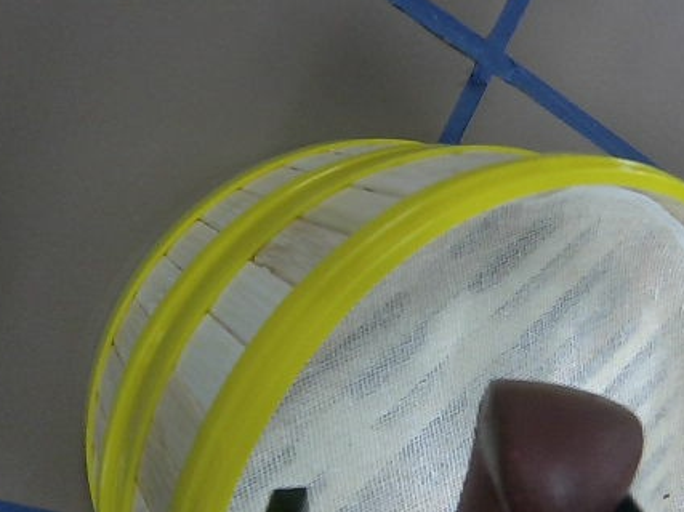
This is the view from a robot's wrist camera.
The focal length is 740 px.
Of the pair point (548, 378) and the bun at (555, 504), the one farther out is point (548, 378).
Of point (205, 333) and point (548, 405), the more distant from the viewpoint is point (205, 333).
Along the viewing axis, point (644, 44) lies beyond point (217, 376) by 16.2 centimeters.
